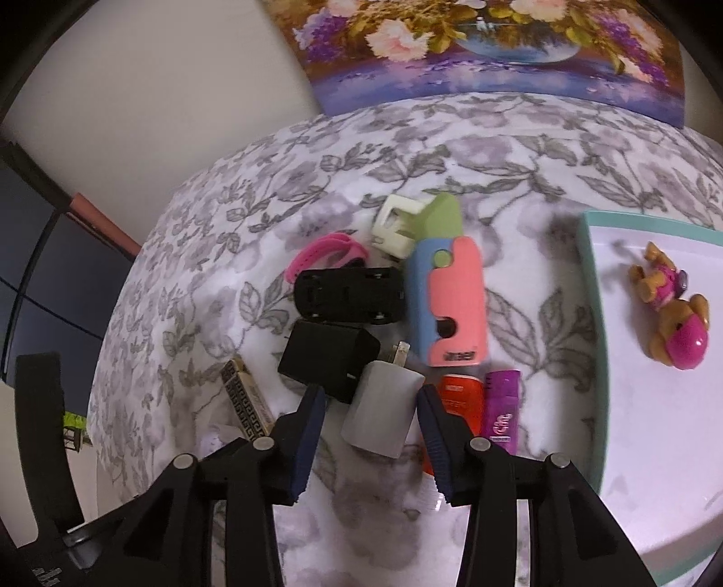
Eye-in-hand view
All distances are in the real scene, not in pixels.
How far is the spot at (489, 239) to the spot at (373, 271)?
8.7 cm
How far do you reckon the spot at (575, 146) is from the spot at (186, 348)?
45.5 cm
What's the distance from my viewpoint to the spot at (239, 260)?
25.7 cm
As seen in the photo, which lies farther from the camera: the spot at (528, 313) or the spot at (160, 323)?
The spot at (160, 323)
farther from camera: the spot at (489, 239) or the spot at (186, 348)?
The spot at (186, 348)
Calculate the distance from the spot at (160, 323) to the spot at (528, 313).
41.2 cm
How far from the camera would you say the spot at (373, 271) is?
16.5 cm
